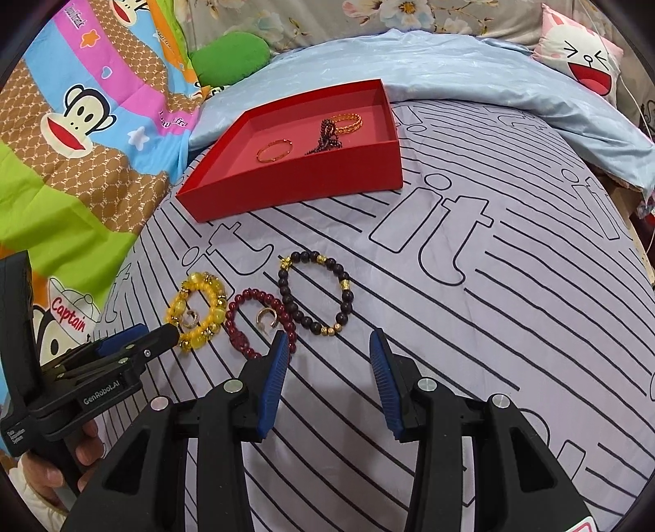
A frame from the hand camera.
the red tray located at <294, 186> or the surface at <454, 378> in front = The surface at <454, 378>.
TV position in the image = Not found.
